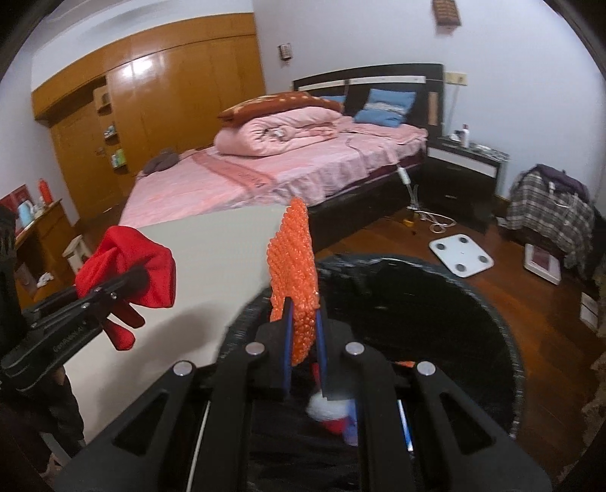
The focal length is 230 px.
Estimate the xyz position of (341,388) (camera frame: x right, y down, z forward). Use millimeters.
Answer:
(13, 47, 67)

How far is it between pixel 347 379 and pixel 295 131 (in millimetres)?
1364

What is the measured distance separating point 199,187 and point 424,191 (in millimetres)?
1341

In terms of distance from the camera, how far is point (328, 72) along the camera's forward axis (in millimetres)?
1896

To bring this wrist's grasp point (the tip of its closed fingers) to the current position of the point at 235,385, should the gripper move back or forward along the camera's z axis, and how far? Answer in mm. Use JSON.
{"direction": "back", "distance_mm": 69}

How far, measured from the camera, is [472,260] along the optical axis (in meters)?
0.939

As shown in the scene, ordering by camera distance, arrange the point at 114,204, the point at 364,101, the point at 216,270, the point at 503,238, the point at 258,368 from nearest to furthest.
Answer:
the point at 258,368, the point at 216,270, the point at 503,238, the point at 364,101, the point at 114,204

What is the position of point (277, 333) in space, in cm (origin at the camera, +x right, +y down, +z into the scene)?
(-1.1, 3.6, 9.2)

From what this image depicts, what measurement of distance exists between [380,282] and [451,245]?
1019 millimetres

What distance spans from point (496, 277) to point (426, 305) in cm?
93.4

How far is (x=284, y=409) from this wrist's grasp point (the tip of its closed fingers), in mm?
189

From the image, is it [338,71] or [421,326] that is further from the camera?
[338,71]

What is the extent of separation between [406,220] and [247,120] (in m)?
1.084

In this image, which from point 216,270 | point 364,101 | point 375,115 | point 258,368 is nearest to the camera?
point 258,368

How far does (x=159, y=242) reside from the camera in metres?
0.485

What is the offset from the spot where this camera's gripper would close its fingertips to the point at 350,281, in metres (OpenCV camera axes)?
(0.060, 0.007, 0.170)

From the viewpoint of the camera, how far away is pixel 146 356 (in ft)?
0.793

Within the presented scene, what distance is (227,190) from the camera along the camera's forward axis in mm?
873

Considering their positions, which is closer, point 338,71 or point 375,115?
point 375,115

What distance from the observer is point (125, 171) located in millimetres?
2516

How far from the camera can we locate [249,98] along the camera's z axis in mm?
2943

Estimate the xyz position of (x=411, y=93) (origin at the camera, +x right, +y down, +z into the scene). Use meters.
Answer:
(0.781, -1.127, 1.280)

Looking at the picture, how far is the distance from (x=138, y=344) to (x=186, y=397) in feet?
1.012

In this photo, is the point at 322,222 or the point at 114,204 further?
the point at 114,204

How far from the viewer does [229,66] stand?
2499 mm

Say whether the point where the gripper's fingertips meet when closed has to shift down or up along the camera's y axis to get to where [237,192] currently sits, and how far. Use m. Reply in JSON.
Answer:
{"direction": "up", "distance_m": 0.256}

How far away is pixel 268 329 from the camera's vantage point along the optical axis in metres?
0.095
